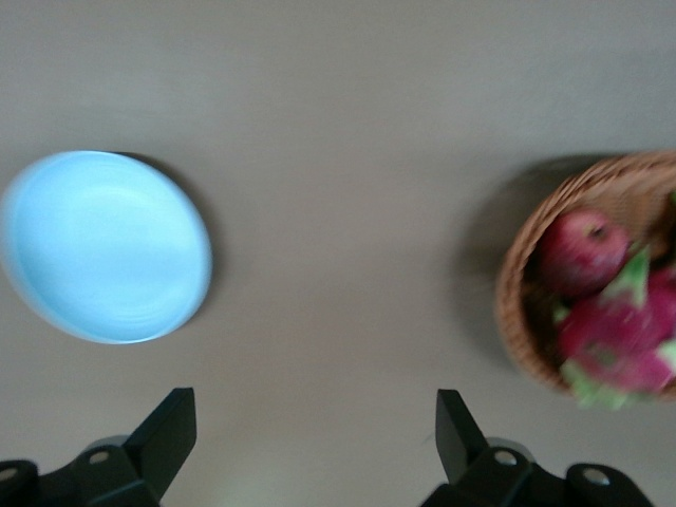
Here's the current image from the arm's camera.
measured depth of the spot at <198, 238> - 40.6 centimetres
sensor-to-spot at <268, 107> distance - 38.5 centimetres
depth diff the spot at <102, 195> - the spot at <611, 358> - 6.6 centimetres
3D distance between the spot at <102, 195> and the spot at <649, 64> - 53.2 centimetres
